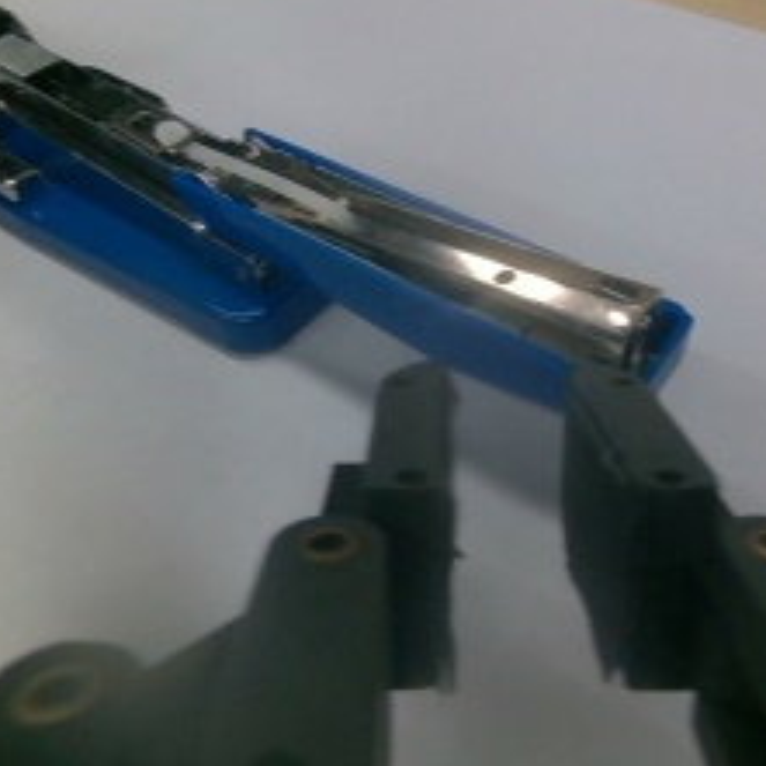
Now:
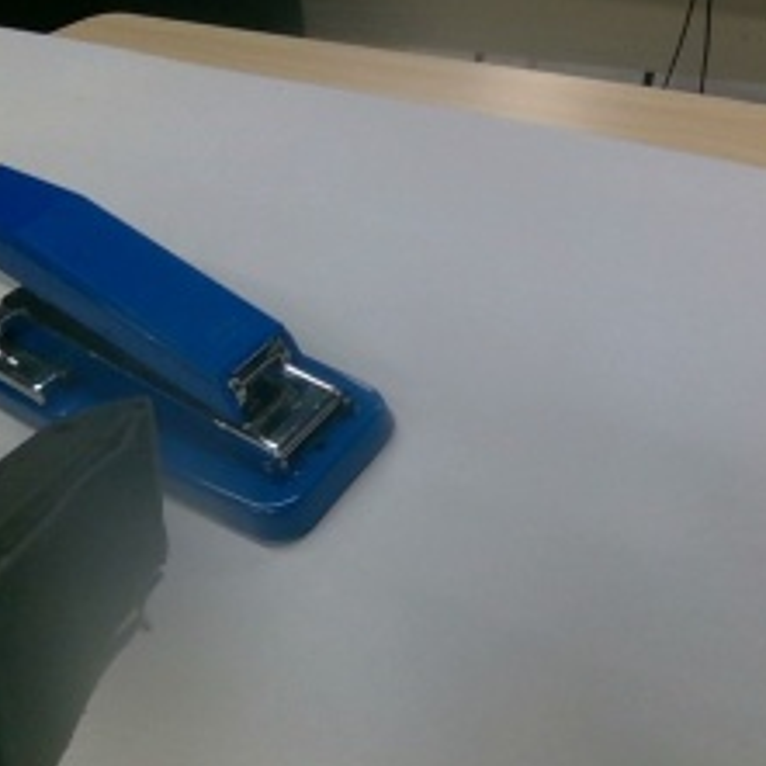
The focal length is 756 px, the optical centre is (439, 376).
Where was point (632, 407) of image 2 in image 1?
[627, 258]
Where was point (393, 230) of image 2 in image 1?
[400, 69]
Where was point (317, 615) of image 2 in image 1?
[278, 424]
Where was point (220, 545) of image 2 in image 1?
[186, 352]
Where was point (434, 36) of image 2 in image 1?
out of view
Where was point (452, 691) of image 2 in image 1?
hidden
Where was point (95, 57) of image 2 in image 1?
out of view
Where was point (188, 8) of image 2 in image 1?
out of view
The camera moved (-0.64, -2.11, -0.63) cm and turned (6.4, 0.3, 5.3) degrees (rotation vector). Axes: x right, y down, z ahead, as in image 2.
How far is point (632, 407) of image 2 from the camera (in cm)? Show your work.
Same point in image 1: (627, 258)
Lens distortion: small
Corrected for the turn = (627, 258) rotated by (-6.4, -0.3, -5.3) degrees = (613, 327)
Disparity in y = 327 − 407 = -80 px
Pixels from centre = 327 − 376 = -49 px
Depth = (focal length × move down − pixels from centre × move ahead) / disparity = (756 × (-2.11) − (-49) × (-0.63)) / (-80) = (-1595.16 − 30.87) / (-80) = -1626.03 / (-80) = 20.3 cm
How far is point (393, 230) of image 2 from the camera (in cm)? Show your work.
Same point in image 1: (400, 69)
Lens distortion: small
Corrected for the turn = (400, 69) rotated by (-6.4, -0.3, -5.3) degrees = (374, 168)
Disparity in y = 168 − 230 = -62 px
Pixels from centre = 168 − 376 = -208 px
Depth = (focal length × move down − pixels from centre × move ahead) / disparity = (756 × (-2.11) − (-208) × (-0.63)) / (-62) = (-1595.16 − 131.04) / (-62) = -1726.2 / (-62) = 27.8 cm
